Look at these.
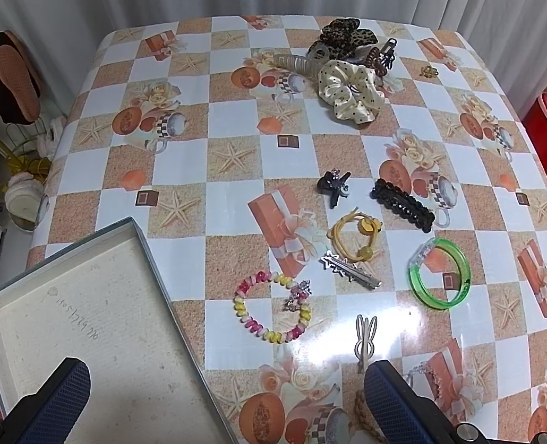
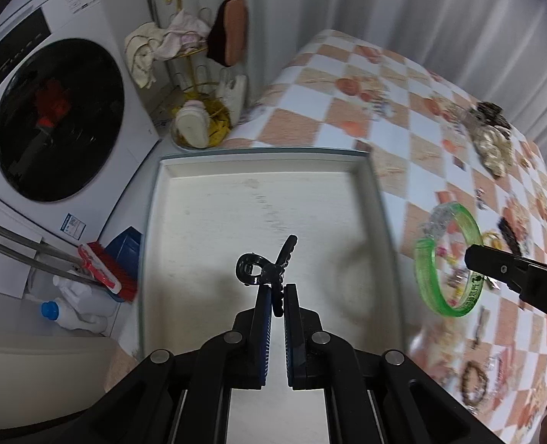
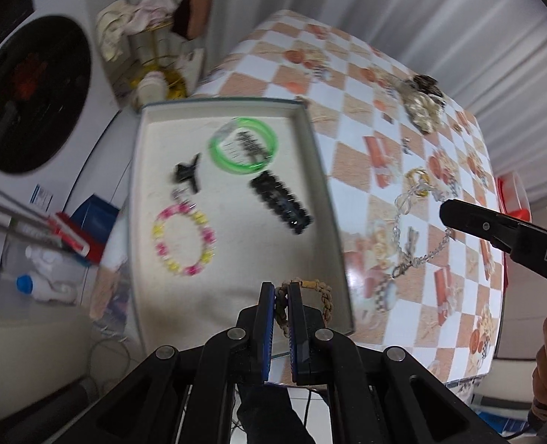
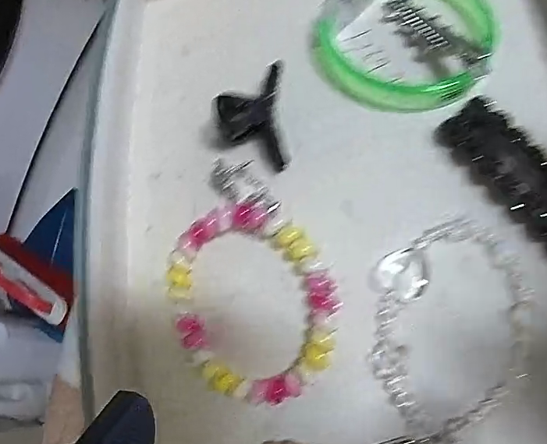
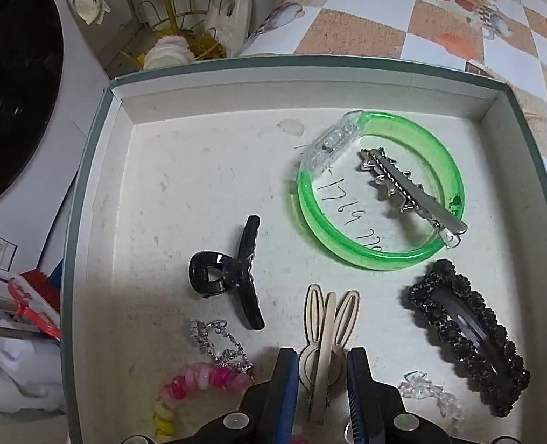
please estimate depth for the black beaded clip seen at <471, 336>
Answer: 4.6 inches
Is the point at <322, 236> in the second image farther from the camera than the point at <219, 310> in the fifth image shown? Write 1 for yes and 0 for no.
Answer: 1
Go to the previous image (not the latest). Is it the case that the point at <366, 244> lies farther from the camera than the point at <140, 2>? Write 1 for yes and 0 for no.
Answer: 0
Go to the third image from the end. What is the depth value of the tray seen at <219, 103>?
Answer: 10.2 inches
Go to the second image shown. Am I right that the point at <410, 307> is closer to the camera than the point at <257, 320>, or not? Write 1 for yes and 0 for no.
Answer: 0
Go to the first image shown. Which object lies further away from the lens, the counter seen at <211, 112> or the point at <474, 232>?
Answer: The counter seen at <211, 112>
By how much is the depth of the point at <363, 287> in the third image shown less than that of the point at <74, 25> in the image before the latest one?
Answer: 24.8 inches
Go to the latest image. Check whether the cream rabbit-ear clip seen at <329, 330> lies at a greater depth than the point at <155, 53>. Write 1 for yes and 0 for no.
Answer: 0
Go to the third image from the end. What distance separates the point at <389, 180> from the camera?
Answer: 12.8 inches
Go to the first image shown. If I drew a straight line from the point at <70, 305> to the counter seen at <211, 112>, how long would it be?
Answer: 11.6 inches
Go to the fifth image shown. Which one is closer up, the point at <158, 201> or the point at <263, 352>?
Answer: The point at <263, 352>
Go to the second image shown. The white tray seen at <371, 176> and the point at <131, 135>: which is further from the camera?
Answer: The point at <131, 135>
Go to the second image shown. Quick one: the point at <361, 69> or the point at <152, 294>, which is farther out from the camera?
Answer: The point at <361, 69>
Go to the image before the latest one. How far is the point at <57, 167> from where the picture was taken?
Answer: 36.0 inches
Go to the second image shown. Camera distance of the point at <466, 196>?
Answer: 10.0 inches
